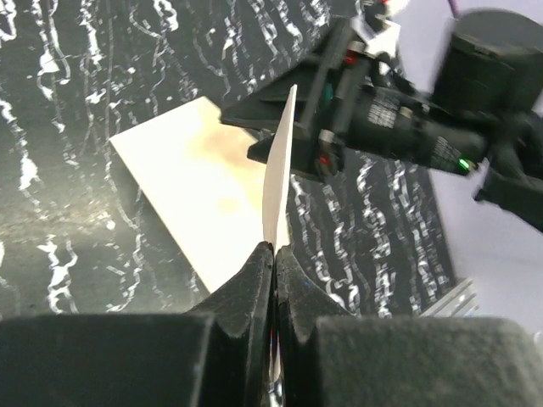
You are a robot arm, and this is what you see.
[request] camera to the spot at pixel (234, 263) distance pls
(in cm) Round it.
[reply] Maybe 45 cm.
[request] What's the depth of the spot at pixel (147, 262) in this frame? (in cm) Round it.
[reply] It's 38 cm away.
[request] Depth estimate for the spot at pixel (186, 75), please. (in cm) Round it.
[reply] 45 cm or so.
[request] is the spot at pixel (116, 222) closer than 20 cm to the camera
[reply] no
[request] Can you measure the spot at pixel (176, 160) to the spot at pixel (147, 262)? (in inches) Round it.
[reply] It's about 5 in.
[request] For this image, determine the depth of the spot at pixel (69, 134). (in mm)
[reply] About 357 mm.
